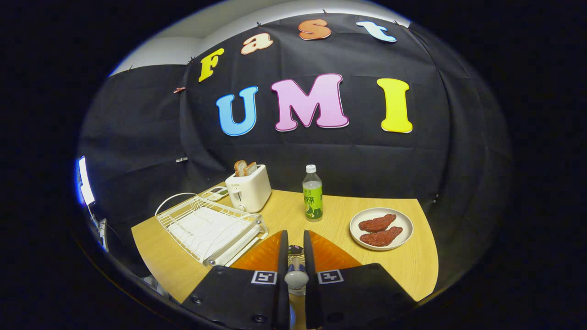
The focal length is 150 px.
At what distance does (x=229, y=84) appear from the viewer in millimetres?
689

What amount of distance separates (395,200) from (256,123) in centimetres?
77.2

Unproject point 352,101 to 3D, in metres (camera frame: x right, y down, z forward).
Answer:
(0.240, -0.342, 0.551)

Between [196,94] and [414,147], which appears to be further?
[196,94]

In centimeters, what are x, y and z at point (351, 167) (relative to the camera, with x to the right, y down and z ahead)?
(24.7, -2.0, 65.2)

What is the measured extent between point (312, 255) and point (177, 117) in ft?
4.278

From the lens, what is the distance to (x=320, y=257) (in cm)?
9.0

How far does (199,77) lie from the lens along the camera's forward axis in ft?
2.420

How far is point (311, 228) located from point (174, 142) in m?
1.124

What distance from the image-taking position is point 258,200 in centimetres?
53.7

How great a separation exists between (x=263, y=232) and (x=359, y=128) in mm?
591

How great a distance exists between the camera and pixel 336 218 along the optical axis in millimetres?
466

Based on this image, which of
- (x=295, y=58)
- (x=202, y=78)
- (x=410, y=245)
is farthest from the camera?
(x=202, y=78)

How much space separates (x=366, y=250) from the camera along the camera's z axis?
304 mm

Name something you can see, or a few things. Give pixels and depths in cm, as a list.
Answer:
- bench (293, 215): 51.0 cm
- spoon (296, 277): 6.6 cm
- plate (381, 228): 35.5 cm

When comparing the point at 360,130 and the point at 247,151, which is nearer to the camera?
the point at 360,130

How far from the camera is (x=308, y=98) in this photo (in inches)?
23.62

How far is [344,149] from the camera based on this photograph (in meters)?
0.634
